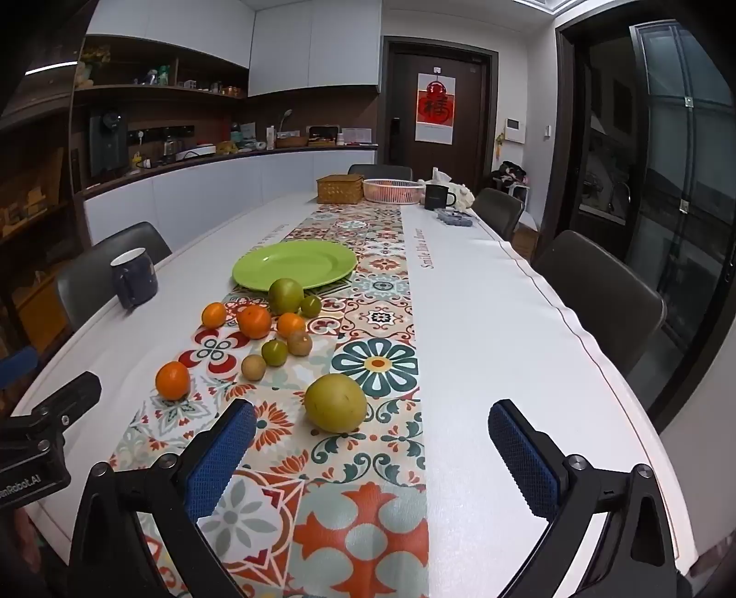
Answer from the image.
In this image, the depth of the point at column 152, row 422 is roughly 20 centimeters.
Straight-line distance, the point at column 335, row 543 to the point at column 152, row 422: 21 centimeters.
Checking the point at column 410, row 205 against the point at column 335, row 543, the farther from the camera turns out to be the point at column 410, row 205.
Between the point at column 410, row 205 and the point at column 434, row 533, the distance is 106 centimeters.
